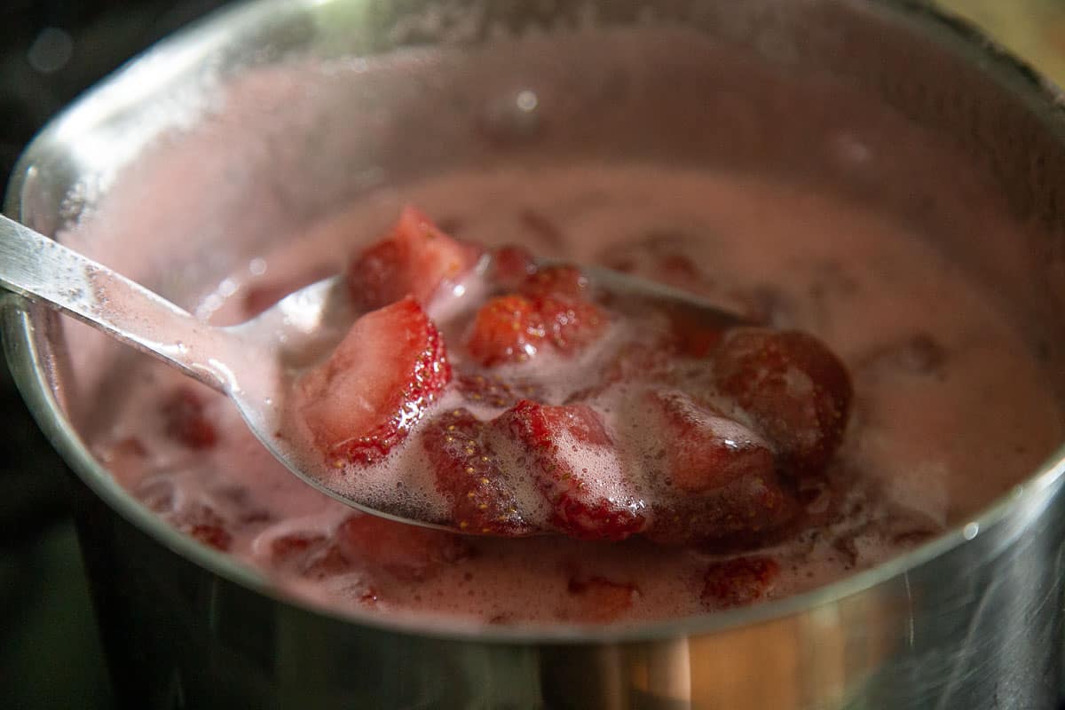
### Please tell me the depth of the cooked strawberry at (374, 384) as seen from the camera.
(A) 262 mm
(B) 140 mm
(A)

